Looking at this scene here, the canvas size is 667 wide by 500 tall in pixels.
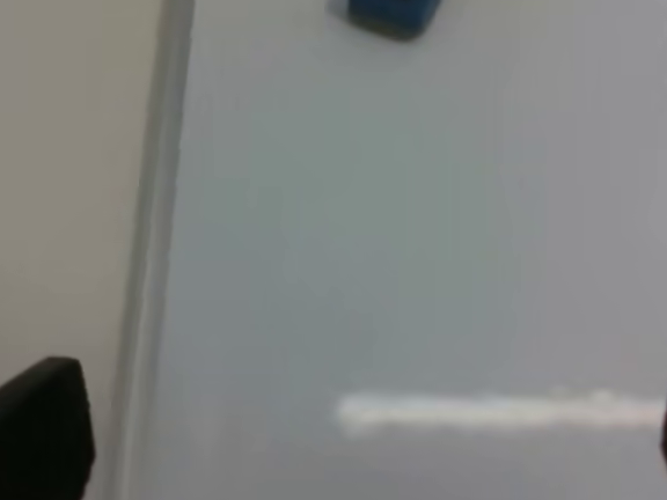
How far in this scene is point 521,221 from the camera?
0.415 m

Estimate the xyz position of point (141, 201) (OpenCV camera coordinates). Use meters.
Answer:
(-0.115, -0.029, 0.421)

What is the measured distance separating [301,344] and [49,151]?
0.201 meters

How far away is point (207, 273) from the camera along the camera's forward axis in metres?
0.400

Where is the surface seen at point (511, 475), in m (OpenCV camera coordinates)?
(0.090, 0.115, 0.361)

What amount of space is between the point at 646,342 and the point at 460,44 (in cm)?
21.8

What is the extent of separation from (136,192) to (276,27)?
148 mm

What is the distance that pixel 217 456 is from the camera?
35.8cm

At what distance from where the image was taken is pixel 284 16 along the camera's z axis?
47.4 cm

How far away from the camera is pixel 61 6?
487 mm

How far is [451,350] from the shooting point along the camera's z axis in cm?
38.7

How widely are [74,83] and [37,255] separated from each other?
0.401 feet

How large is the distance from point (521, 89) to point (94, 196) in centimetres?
27.3

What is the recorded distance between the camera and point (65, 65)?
0.465m

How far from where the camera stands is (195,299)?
392 millimetres

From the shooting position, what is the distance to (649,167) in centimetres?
42.7

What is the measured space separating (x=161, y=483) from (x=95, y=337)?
0.087 metres

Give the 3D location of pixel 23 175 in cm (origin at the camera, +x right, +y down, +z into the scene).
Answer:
(-18.8, -4.5, 42.9)
